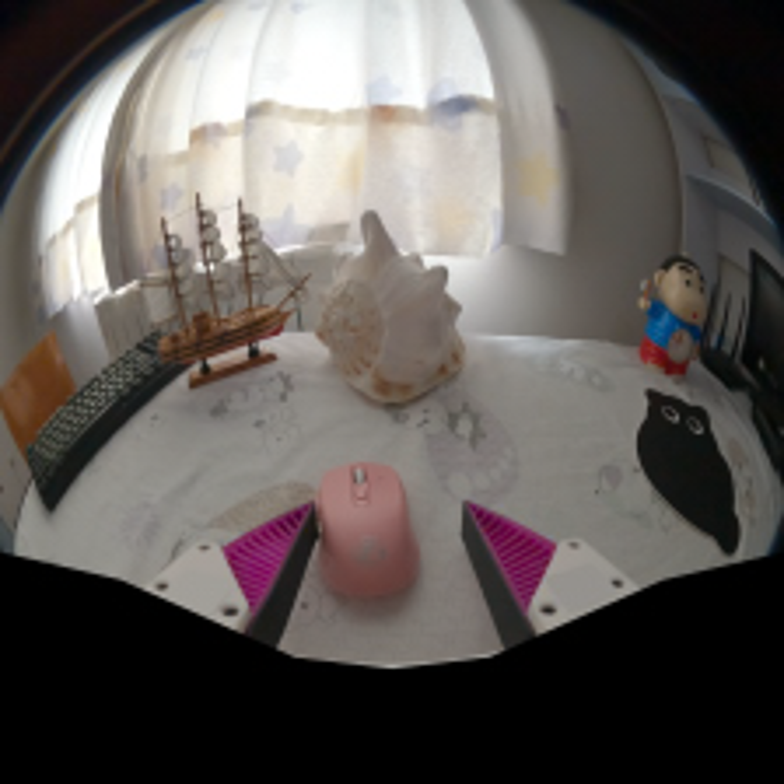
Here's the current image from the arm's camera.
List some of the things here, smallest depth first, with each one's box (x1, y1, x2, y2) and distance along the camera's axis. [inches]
- white conch shell: [315, 214, 466, 402]; 11.9 in
- wooden model ship: [140, 196, 308, 388]; 12.9 in

